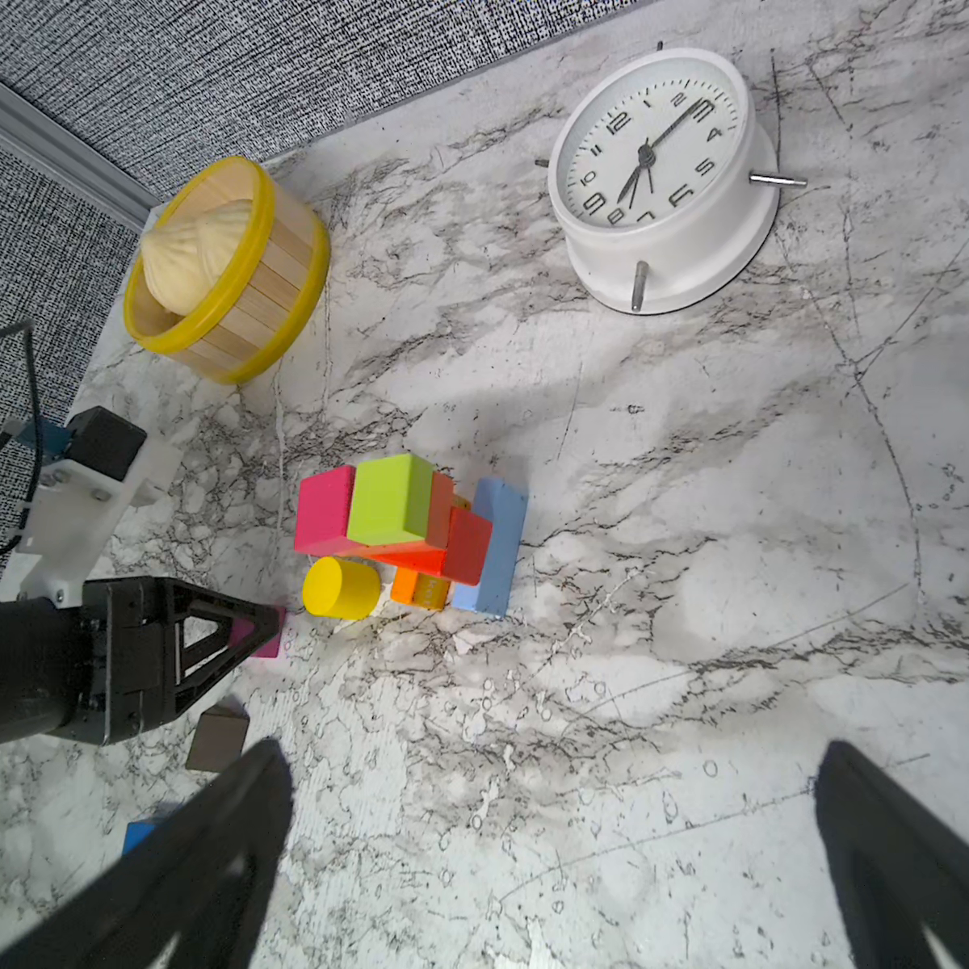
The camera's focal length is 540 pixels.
Moving straight at a fixed speed, which of the pink cube at (270, 618) or the tower at (407, 528) would take the camera fewer seconds to touch?
Answer:
the tower
First claim: the tower at (407, 528) is nearer the camera than the pink cube at (270, 618). Second claim: the pink cube at (270, 618) is nearer the camera than the tower at (407, 528). Which is false, the second claim or the first claim?
Answer:
the second claim
If the right side of the image is trimmed away right up to the gripper, is the pink cube at (270, 618) removed?
Answer:
no
